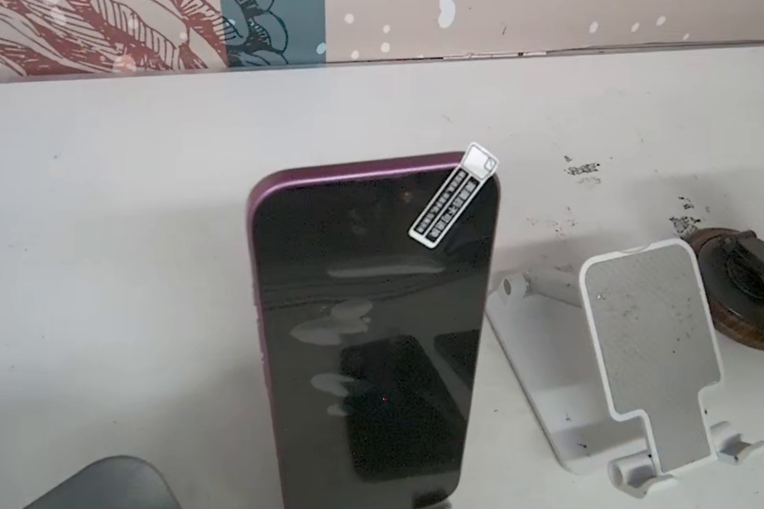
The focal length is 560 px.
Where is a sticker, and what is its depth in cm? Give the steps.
Pixel: (478, 164)
Endpoints: (421, 244), (487, 152)
Apparent size = sqrt((487 - 421)^2 + (244 - 152)^2) = 113 px
True size ≈ 3.0 cm
Depth = focal length * true size / apparent size = 560 * 3.0 / 113 = 14.9 cm
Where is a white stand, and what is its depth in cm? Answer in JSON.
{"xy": [605, 333], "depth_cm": 24.6}
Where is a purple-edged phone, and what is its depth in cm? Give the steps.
Pixel: (368, 305)
Endpoints: (263, 357), (479, 334)
Apparent size = sqrt((479 - 263)^2 + (357 - 334)^2) = 217 px
True size ≈ 7.1 cm
Depth = focal length * true size / apparent size = 560 * 7.1 / 217 = 18.3 cm
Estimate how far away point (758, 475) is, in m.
0.302
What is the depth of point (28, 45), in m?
0.444
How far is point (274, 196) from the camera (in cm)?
14.0
